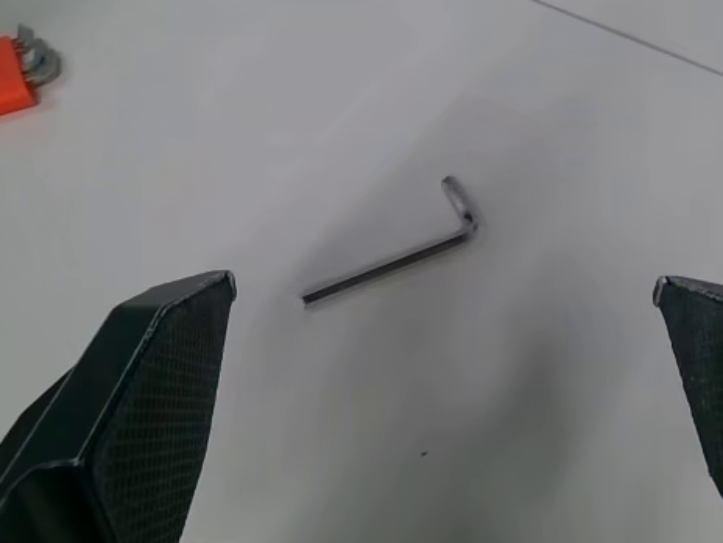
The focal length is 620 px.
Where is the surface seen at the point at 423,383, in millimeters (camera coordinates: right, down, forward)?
(18, 32, 178)

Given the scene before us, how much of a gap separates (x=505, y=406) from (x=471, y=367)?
15 mm

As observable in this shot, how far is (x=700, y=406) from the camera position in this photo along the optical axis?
90mm

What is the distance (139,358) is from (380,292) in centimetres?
13.4

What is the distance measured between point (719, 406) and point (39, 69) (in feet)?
0.92

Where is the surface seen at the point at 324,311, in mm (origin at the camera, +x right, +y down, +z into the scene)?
(-11, 13, 196)

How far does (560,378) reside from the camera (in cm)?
17.3

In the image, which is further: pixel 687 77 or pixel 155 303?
pixel 687 77

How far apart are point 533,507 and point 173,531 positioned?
104 mm

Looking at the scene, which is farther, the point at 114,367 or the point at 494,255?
the point at 494,255

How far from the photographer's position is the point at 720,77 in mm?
255

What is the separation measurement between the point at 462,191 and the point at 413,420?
89mm

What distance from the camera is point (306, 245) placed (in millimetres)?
211

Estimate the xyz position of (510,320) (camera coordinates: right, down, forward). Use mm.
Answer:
(45, 15, 188)

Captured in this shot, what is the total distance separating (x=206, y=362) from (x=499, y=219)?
0.14m

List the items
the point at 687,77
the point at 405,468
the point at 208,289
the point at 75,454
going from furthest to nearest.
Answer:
the point at 687,77
the point at 405,468
the point at 208,289
the point at 75,454

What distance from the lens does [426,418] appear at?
0.17 m

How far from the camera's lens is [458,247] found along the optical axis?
20.7 cm

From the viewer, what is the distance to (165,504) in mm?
73

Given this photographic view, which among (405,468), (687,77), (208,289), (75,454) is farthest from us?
(687,77)

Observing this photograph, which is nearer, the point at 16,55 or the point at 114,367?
the point at 114,367

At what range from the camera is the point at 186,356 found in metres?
0.08

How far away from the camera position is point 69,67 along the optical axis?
265 mm
